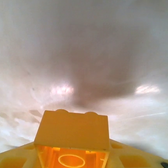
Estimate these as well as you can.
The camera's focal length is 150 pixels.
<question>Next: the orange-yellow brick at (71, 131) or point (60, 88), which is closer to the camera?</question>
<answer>The orange-yellow brick at (71, 131).</answer>
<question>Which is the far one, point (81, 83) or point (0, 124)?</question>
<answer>Point (0, 124).</answer>
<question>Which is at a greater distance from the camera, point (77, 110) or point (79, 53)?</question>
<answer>Point (77, 110).</answer>
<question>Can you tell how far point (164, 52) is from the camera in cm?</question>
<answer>About 8.5 centimeters.</answer>
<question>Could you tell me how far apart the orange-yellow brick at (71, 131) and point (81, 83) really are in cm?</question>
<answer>About 4.3 centimeters.</answer>
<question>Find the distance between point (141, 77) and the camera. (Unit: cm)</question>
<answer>About 9.5 centimeters.</answer>
